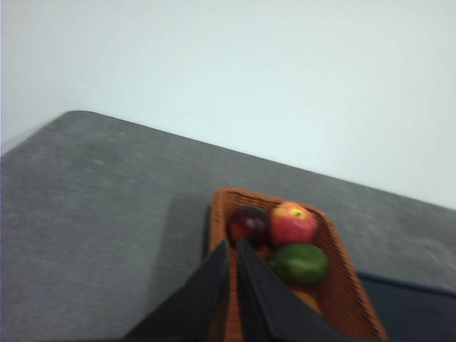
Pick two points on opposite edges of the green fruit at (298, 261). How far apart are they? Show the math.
Real size ≈ 5.3 cm
Edge pixels: (298, 243), (298, 284)
Apparent size = 284 - 243 = 41 px
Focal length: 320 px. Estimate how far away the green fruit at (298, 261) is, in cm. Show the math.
Distance from the camera = focal length * real size / apparent size = 320 * 5.3 / 41 = 41.4 cm
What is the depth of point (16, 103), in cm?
72.1
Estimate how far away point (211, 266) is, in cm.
9.9
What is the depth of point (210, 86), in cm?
73.3
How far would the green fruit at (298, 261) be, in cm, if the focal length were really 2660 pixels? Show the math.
Distance from the camera = focal length * real size / apparent size = 2660 * 5.3 / 41 = 343.9 cm
